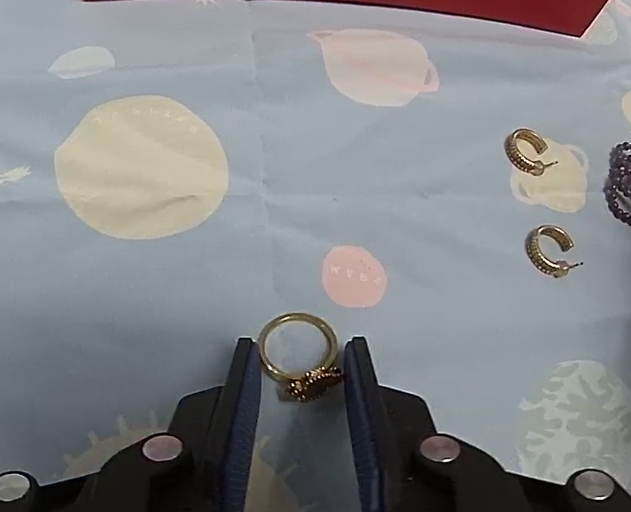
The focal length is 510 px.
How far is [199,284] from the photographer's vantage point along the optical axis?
13.3cm

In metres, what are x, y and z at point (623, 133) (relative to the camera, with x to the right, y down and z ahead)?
(0.139, -0.052, 0.194)

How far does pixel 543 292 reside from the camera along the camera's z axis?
0.152 meters

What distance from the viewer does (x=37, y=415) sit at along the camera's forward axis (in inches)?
4.33

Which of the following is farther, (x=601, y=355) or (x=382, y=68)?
(x=382, y=68)

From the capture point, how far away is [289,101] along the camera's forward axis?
16.2 centimetres

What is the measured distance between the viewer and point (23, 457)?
0.105 m

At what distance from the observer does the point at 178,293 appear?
131 mm

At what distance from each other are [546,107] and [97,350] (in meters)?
0.186

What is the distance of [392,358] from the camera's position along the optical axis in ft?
0.441

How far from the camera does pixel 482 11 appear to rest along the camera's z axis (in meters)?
0.198

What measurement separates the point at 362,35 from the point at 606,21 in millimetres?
155

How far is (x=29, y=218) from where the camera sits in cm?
13.0

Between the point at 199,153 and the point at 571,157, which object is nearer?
the point at 199,153

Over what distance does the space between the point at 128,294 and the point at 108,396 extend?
2.8 cm

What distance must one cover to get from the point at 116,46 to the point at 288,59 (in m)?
0.063

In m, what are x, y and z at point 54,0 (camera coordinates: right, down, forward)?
(-0.104, -0.101, 0.164)

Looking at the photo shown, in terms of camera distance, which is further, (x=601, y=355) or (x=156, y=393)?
(x=601, y=355)

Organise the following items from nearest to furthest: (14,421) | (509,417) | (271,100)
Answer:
(14,421) < (509,417) < (271,100)

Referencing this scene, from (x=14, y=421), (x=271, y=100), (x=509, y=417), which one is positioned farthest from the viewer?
(x=271, y=100)

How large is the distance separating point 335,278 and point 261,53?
0.086 metres

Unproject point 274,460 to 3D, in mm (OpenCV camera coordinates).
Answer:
(-10, 51, 118)

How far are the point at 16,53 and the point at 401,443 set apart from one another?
0.176m
